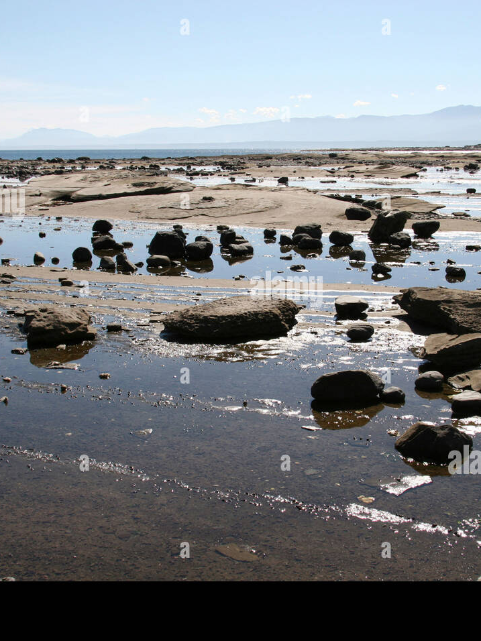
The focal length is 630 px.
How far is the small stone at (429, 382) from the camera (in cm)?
690.2
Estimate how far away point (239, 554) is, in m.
4.195
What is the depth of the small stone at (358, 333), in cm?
854.7
